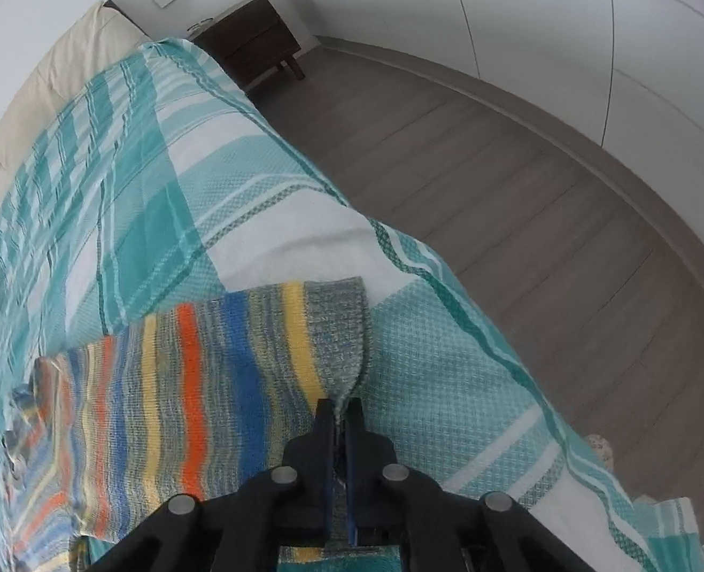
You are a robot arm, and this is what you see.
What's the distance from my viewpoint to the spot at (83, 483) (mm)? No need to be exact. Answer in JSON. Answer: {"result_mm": 111}
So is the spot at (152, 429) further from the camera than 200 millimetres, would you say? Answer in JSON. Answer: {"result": false}
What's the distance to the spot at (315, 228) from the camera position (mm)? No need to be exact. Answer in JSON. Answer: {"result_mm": 135}
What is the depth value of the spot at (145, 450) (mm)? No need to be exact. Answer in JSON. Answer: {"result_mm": 110}
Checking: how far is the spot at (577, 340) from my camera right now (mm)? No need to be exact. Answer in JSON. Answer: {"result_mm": 522}
